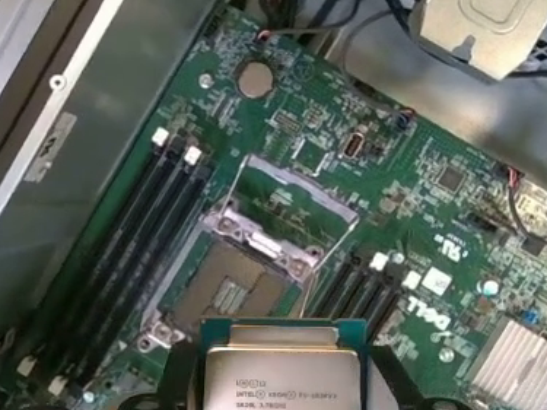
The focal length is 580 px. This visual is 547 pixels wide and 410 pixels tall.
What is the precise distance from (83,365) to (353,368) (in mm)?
227

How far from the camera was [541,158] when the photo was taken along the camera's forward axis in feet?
1.118

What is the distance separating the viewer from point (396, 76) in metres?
0.338

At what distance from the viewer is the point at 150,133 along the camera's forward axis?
0.321 meters

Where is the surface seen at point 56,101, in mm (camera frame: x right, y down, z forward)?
(-67, -32, 171)

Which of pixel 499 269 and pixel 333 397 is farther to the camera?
pixel 499 269

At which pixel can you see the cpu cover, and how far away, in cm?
(279,206), 32.4 cm

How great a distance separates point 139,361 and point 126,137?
0.127m

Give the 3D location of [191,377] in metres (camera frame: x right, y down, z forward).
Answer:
(-0.018, 0.037, 0.123)

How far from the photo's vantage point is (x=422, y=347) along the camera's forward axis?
328mm

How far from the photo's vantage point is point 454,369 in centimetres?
32.8

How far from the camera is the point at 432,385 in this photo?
328 millimetres

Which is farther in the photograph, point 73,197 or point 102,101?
point 73,197

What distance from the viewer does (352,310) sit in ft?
1.060

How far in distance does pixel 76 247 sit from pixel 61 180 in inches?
3.33

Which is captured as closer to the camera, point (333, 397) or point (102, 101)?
point (333, 397)

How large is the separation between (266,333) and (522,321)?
230 millimetres

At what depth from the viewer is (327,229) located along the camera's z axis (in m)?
0.325
